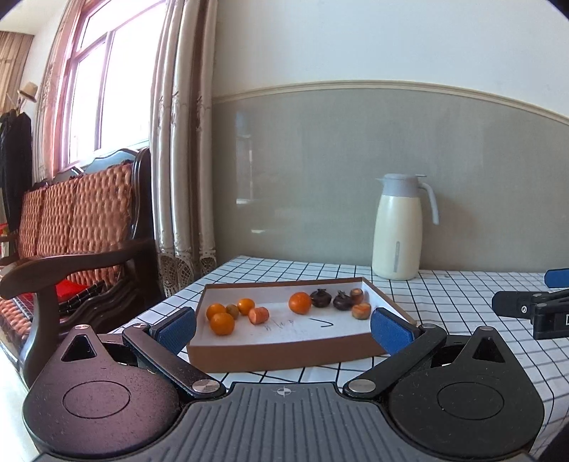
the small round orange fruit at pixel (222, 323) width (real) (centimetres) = 4.0
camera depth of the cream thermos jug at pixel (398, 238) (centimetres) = 62.6
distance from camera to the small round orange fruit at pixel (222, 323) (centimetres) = 40.9
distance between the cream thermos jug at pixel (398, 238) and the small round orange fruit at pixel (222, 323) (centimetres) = 46.5
